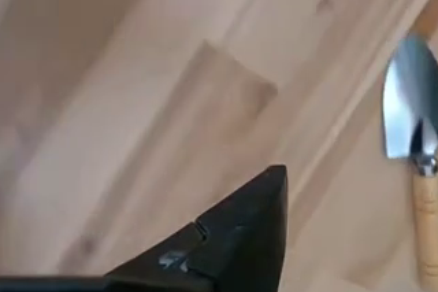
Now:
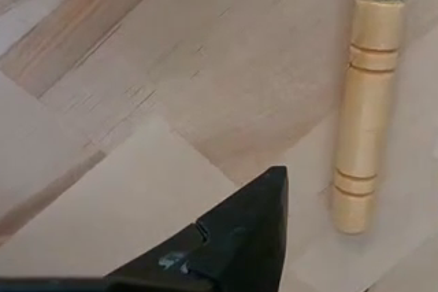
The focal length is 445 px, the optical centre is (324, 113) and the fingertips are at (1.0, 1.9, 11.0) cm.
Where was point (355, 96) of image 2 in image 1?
[423, 224]
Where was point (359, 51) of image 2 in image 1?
[422, 202]
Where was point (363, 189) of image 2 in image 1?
[437, 272]
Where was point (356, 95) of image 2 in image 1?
[424, 223]
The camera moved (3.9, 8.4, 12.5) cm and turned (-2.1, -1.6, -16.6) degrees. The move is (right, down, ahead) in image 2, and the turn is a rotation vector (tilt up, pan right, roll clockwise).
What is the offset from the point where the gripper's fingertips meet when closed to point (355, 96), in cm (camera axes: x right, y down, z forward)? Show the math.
Same point in image 1: (423, 224)
Lens distortion: small
Corrected for the turn = (423, 224) rotated by (2.1, 1.6, 16.6) degrees = (401, 233)
Shift in y = 233 - 96 = 137 px
Pixels from centre = 233 - 113 = 120 px
Depth = (focal length * move down - pixels from centre * move ahead) / shift = (445 * 8.4 - 120 * 12.5) / 137 = (3738 - 1500) / 137 = 2238 / 137 = 16.3 cm
Right of the camera = (x - centre x) * depth / focal length = (355 - 324) * 16.3 / 445 = 1.1 cm
Down from the camera = (y - centre y) * depth / focal length = (96 - 113) * 16.3 / 445 = -0.6 cm
From the fingertips = (right, down, depth) - fingertips = (1.1, -0.6, 16.3) - (1.0, 1.9, 11.0) = (0.1, -2.5, 5.3) cm
Would the fingertips close on that exact spot? no
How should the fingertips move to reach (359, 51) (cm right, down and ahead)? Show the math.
Same point in image 1: (422, 202)
Lens distortion: small
Corrected for the turn = (422, 202) rotated by (2.1, 1.6, 16.6) degrees = (407, 212)
Shift in y = 212 - 51 = 161 px
Pixels from centre = 212 - 113 = 99 px
Depth = (focal length * move down - pixels from centre * move ahead) / shift = (445 * 8.4 - 99 * 12.5) / 161 = (3738 - 1237.5) / 161 = 2500.5 / 161 = 15.5 cm
Right of the camera = (x - centre x) * depth / focal length = (359 - 324) * 15.5 / 445 = 1.2 cm
Down from the camera = (y - centre y) * depth / focal length = (51 - 113) * 15.5 / 445 = -2.2 cm
From the fingertips = (right, down, depth) - fingertips = (1.2, -2.2, 15.5) - (1.0, 1.9, 11.0) = (0.2, -4.1, 4.5) cm
Would the fingertips close on that exact spot? no
